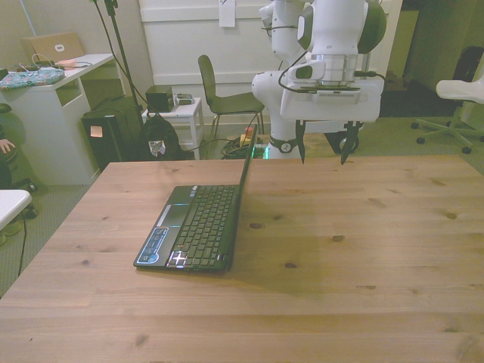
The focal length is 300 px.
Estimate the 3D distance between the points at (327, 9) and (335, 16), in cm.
1.9
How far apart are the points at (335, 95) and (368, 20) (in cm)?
16.4
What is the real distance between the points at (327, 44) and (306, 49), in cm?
10.5
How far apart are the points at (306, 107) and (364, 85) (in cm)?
11.7
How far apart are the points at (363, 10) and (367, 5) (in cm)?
10.6
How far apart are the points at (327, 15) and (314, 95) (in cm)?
14.1
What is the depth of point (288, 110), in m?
0.612
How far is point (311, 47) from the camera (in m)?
0.616
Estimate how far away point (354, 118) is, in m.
0.606
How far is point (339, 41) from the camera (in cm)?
53.3
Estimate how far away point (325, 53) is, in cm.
54.6
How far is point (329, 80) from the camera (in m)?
0.560
